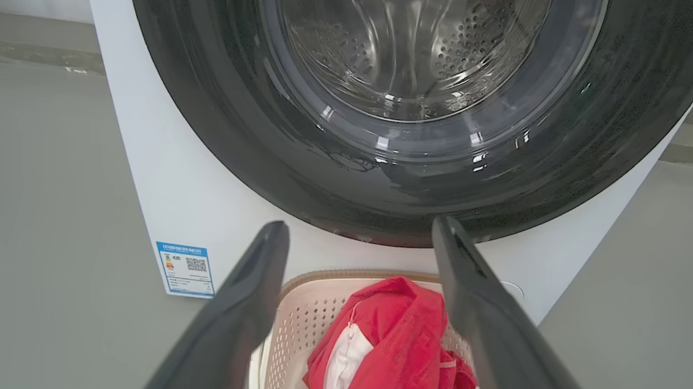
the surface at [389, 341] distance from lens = 40 centimetres
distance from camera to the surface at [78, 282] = 58 centimetres
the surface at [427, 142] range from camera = 38 centimetres
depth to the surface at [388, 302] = 43 centimetres
